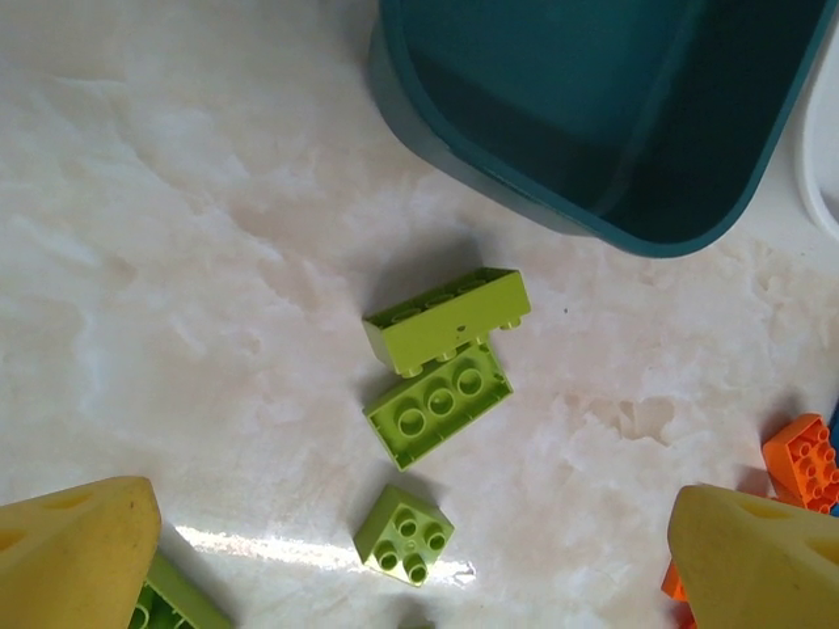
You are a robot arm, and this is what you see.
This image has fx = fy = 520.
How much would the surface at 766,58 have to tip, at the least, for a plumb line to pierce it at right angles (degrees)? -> 84°
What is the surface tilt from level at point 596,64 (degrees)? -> 1°
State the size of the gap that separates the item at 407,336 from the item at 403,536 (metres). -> 0.057m
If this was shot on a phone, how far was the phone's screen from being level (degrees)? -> 21°
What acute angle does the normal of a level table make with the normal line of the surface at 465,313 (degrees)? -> 1°
